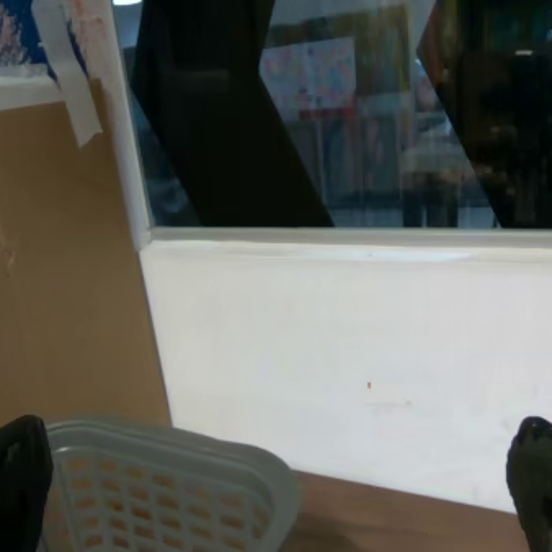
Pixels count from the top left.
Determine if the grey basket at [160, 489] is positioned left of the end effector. Yes
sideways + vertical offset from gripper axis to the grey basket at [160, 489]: 10.5 centimetres to the left; 33.5 centimetres down
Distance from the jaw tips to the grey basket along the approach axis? About 27.3 centimetres
